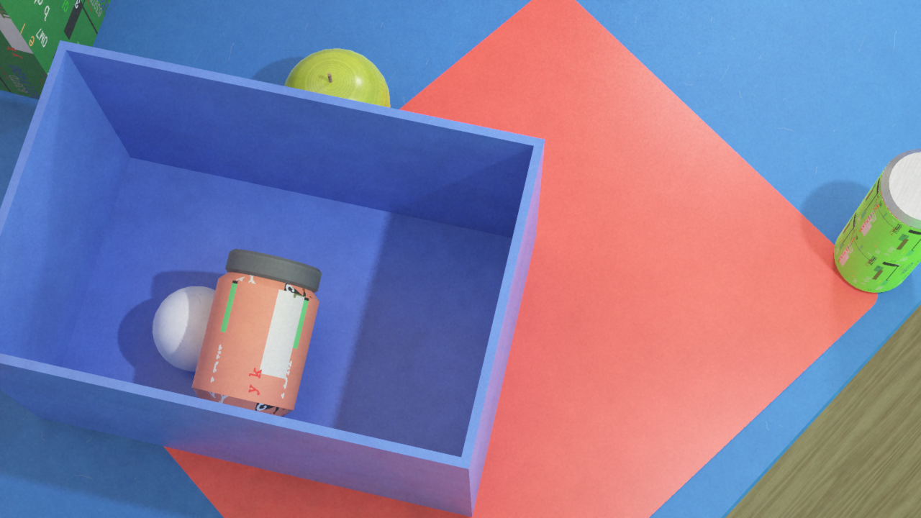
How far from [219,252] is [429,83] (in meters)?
0.196

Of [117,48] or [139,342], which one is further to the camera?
[117,48]

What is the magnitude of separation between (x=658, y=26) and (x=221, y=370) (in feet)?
1.366

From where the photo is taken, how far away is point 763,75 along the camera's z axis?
41.19 inches

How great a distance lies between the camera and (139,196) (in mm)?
1020

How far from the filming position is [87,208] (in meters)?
0.965

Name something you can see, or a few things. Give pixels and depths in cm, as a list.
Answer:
- can [884,229]: 89.2 cm

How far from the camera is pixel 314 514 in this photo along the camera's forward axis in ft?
3.111

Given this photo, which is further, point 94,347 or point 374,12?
point 374,12

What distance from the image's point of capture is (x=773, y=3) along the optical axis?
1065mm

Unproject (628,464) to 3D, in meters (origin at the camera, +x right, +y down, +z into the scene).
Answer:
(0.111, 0.136, 0.955)

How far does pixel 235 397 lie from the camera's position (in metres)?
0.881

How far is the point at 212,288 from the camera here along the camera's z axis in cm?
99.7

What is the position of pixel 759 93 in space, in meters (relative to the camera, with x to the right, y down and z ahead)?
(0.216, -0.120, 1.042)

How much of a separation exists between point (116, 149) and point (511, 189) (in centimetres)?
28.3

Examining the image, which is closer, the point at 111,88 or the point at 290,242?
the point at 111,88

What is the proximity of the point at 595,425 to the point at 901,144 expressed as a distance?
30.2 cm

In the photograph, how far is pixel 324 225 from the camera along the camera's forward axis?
101.0cm
